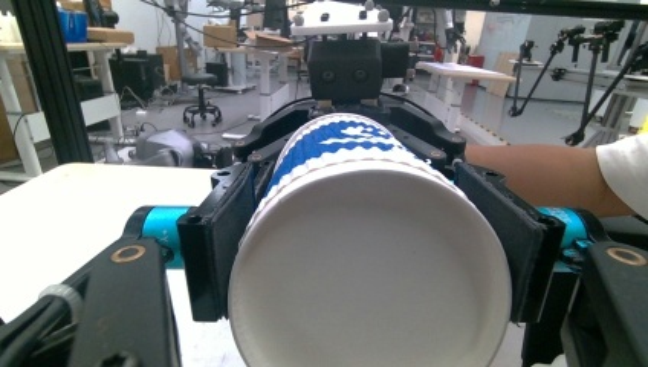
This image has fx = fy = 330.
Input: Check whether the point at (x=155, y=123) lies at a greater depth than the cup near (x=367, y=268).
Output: yes
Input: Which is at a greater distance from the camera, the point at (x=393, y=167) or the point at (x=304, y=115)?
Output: the point at (x=304, y=115)
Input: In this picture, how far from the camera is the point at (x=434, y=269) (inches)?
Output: about 2.8 inches
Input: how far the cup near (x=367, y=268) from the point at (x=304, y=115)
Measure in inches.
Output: about 5.8 inches
